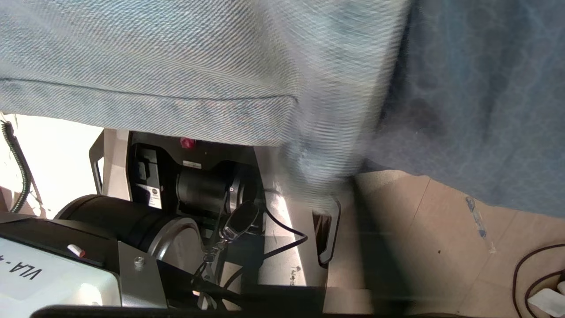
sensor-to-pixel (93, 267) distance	30.0 centimeters.
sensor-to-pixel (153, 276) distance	30.8 centimeters.
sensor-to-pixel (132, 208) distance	41.9 centimeters.
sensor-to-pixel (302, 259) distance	56.5 centimeters.
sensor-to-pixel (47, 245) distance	31.6 centimeters.
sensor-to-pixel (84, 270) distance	29.4 centimeters.
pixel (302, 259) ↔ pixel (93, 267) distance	36.7 centimeters.
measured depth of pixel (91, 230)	35.4 centimeters.
